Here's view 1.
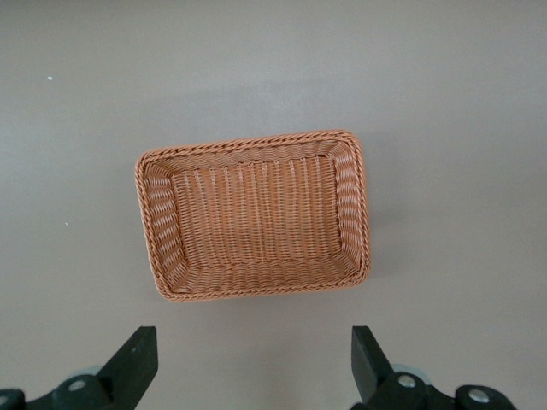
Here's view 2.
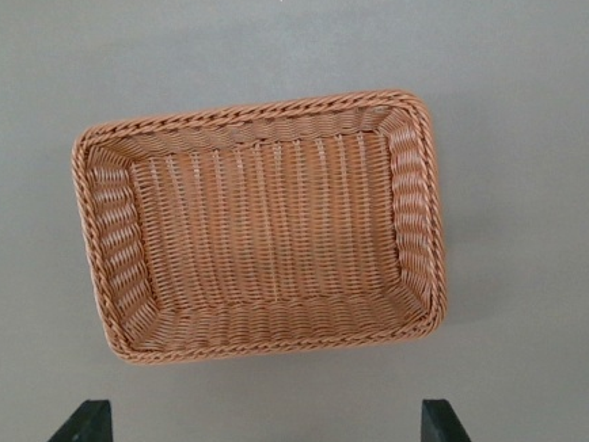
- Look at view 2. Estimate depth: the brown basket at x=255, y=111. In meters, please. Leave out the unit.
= 0.490
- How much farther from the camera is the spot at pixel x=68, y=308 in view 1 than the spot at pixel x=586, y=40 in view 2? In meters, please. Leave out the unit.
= 0.085
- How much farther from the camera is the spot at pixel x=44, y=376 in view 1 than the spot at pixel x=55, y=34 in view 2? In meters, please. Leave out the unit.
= 0.086
